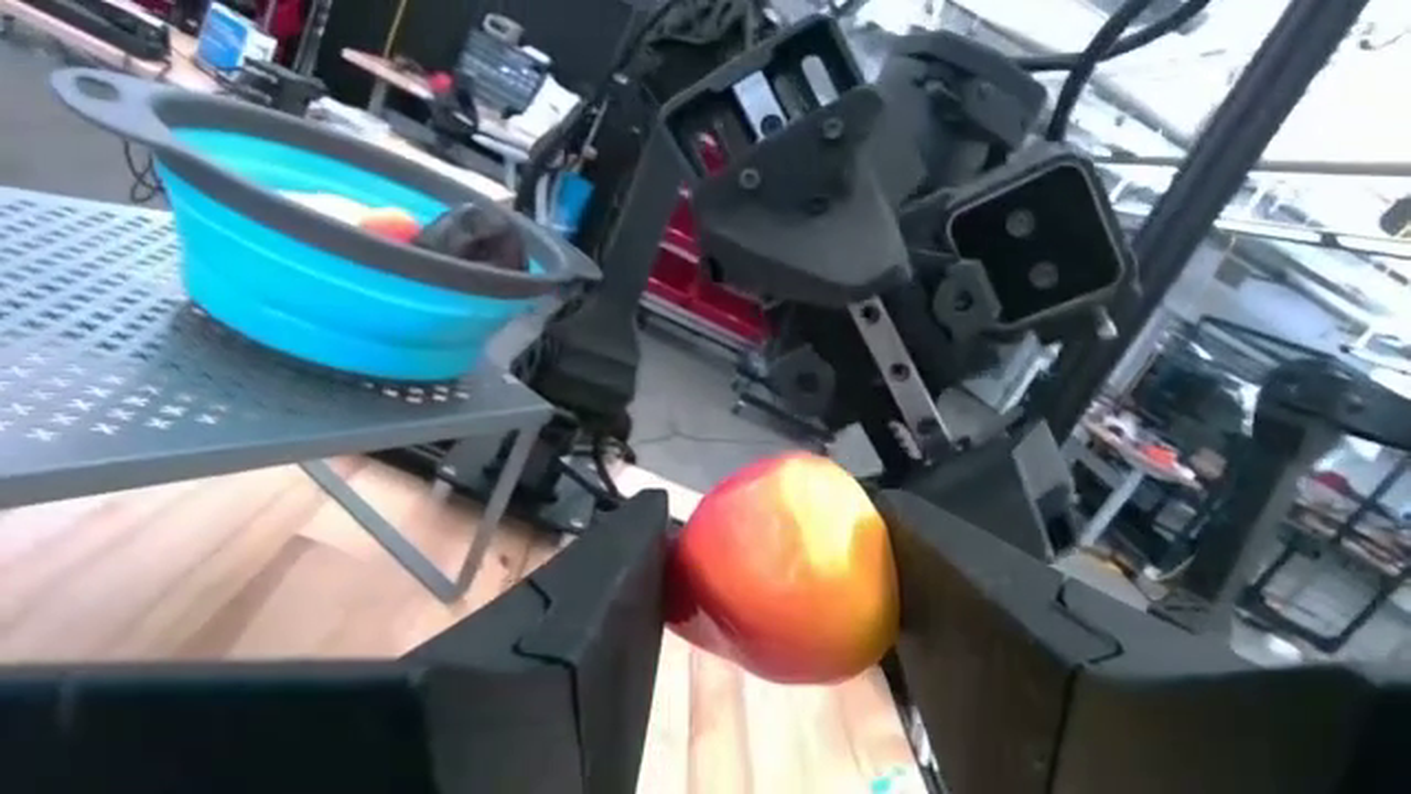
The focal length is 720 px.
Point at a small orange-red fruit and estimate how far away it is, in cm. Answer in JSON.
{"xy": [785, 567], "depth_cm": 8.1}
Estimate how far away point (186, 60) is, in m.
1.71
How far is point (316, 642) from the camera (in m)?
0.38
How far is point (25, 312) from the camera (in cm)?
26.9
